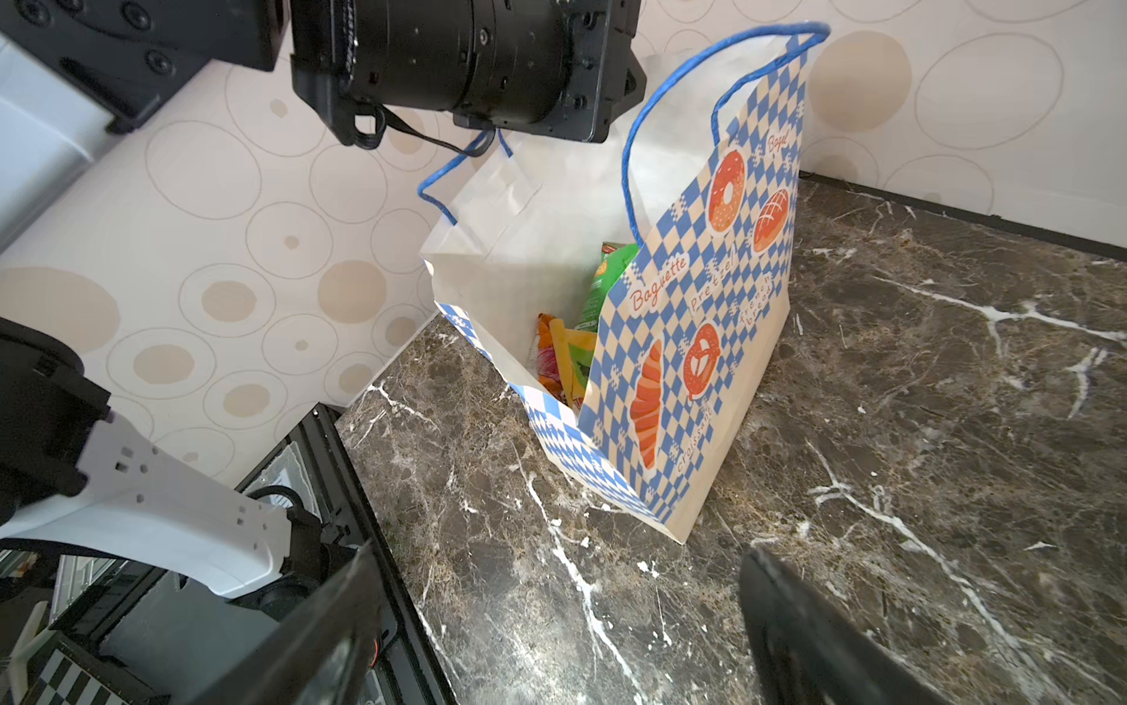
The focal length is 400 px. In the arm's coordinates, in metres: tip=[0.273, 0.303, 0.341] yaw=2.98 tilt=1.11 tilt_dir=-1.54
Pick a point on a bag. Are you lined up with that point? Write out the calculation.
Bag: at (698, 304)
Spot straight below the gripper: (699, 620)
Error right in the image ~ 0.052 m
Error up in the image ~ 0.162 m
Image right, in the arm's axes = (cos(yaw), sin(yaw)) = (cos(2.98), sin(2.98)) = (-0.987, 0.161)
Image up, in the arm's axes = (-sin(yaw), cos(yaw)) = (-0.161, -0.987)
Move = error right * image right + error up * image up = 0.052 * (-0.987, 0.161) + 0.162 * (-0.161, -0.987) = (-0.077, -0.152) m
Goal = tip + move = (0.273, 0.303) + (-0.077, -0.152) = (0.196, 0.151) m
Distance to move = sqrt((-0.077)**2 + (-0.152)**2) = 0.170 m
Lined up (within 0.02 m)? 0.170 >= 0.02, so no
